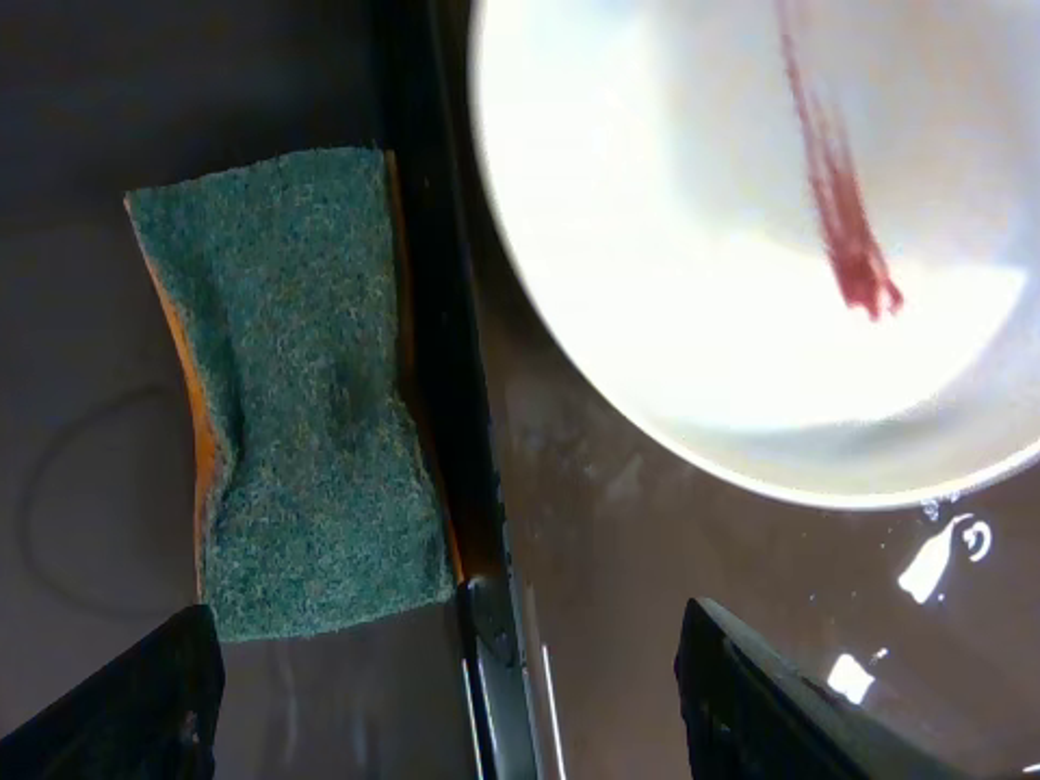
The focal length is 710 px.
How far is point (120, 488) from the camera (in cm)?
15.9
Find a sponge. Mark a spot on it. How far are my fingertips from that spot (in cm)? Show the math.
Where the fingertips would meet: pixel (445, 641), depth ≈ 9.5 cm
Sponge: pixel (267, 237), depth ≈ 13.7 cm
Ahead = object depth - fingertip depth = 13.7 - 9.5 = 4.2 cm
Right of the fingertips ≈ -3.5 cm
Down from the fingertips ≈ -6.4 cm
Total distance = √(ahead² + right² + down²) = √(4.2² + (-3.5)² + (-6.4)²) = 8.4 cm
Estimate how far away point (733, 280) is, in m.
0.18
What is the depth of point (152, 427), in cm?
16.0
